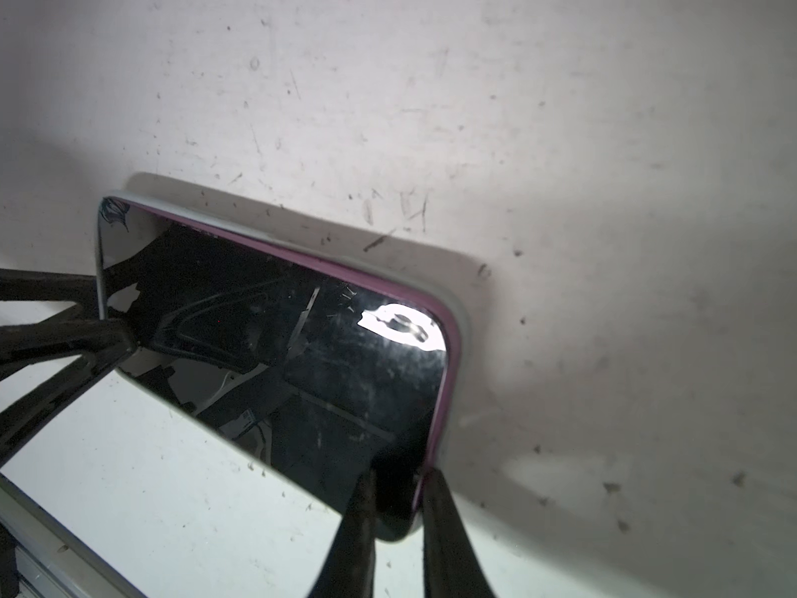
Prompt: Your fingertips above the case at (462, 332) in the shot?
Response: no

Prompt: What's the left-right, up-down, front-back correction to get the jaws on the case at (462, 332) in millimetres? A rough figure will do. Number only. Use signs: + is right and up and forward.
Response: [18, 39, 14]

